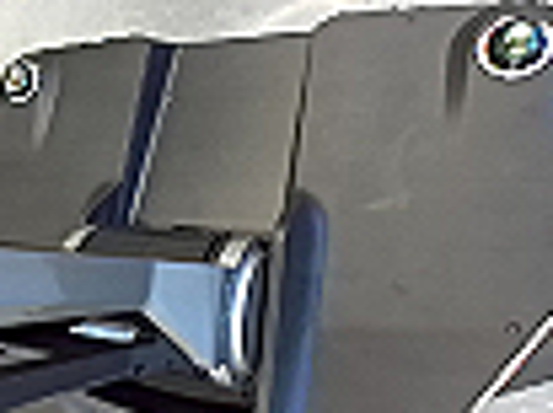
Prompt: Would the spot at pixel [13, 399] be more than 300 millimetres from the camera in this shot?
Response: no

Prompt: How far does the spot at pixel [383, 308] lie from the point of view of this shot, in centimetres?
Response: approximately 40.1 centimetres

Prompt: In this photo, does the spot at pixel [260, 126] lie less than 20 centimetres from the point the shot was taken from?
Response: no

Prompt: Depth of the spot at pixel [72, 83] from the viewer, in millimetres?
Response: approximately 574 millimetres

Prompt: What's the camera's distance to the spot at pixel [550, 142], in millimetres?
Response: approximately 408 millimetres

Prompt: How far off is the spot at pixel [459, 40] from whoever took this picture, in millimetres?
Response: approximately 445 millimetres

